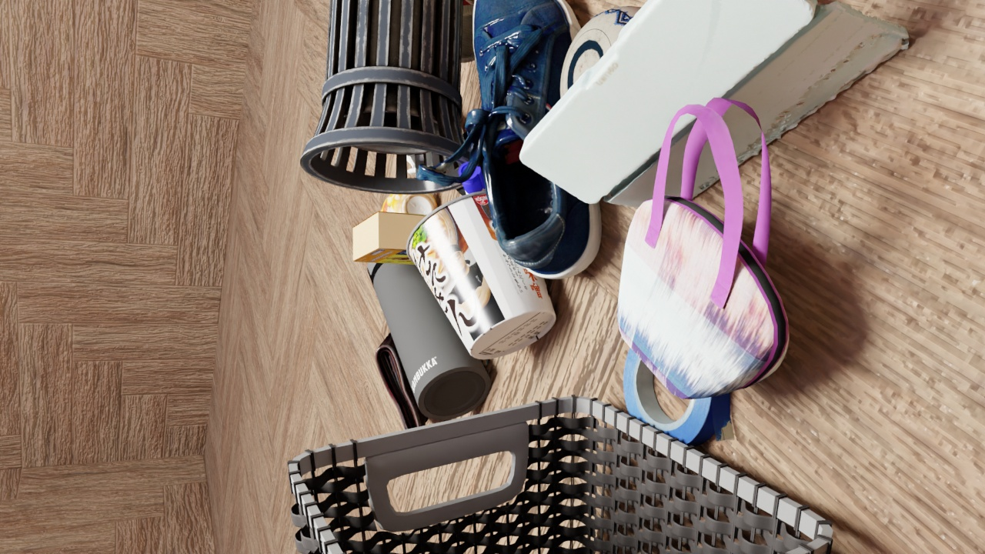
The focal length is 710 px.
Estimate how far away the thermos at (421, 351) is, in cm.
83.7
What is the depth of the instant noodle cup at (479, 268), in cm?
67.0
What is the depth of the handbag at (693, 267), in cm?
41.3
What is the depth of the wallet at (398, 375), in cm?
86.3
